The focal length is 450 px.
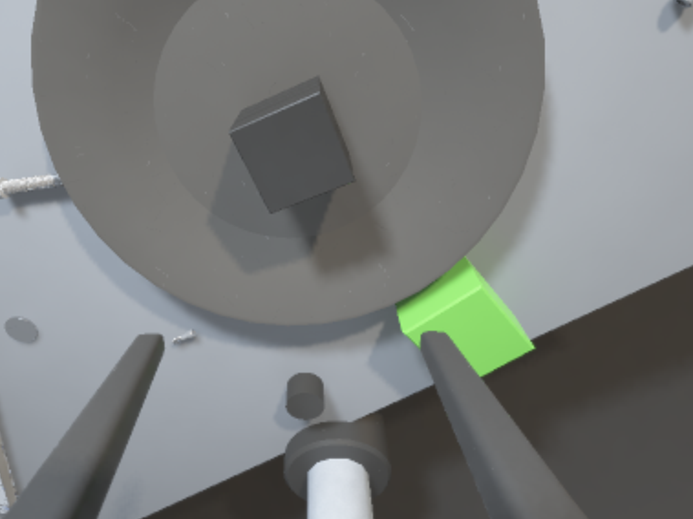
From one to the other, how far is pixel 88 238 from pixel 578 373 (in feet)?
1.963

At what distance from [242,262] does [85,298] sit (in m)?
0.122

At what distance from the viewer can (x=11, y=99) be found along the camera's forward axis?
0.740 feet

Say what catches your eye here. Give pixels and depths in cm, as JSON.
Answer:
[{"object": "coin", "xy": [21, 329], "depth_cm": 30.5}, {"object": "block", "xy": [293, 147], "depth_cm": 20.3}, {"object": "plate", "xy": [256, 30], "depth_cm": 21.6}, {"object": "cap", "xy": [304, 395], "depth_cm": 33.0}, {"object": "bolt", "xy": [22, 185], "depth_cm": 24.2}]

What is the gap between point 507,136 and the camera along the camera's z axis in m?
0.240

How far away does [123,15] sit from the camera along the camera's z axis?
201 mm

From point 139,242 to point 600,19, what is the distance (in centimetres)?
27.3

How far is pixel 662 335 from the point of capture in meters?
0.600

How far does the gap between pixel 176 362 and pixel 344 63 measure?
24.6 centimetres

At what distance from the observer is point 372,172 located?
0.857 feet

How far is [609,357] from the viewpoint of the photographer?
615 millimetres

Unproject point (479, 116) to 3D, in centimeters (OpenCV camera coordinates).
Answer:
(6.7, -7.5, 23.9)

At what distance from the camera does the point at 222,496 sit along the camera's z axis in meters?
0.813

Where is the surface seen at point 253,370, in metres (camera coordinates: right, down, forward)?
(-0.074, 0.084, 0.341)

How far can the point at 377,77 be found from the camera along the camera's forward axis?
0.234 m
